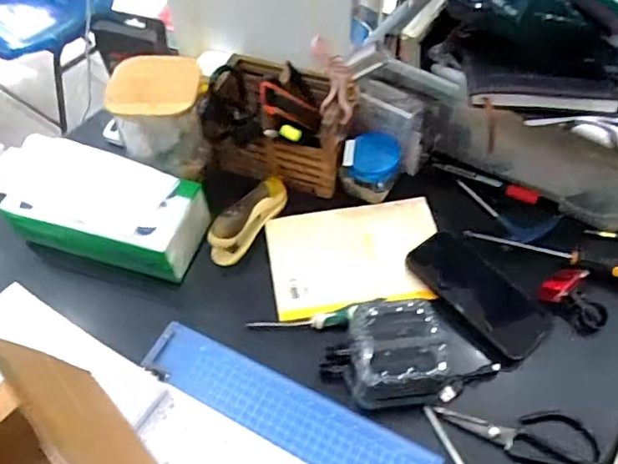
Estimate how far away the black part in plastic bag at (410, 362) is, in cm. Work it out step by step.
Opposite edges: (319, 366), (501, 366)
True size ~ 18.5 cm
Apparent size = 501 - 319 = 182 px
Focal length ~ 550 px
Depth = focal length * true size / apparent size = 550 * 18.5 / 182 = 55.9 cm
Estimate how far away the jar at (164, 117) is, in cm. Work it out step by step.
Opposite edges: (172, 55), (173, 176)
True size ~ 14.3 cm
Apparent size = sqrt((173 - 172)**2 + (176 - 55)**2) = 121 px
Depth = focal length * true size / apparent size = 550 * 14.3 / 121 = 65.0 cm
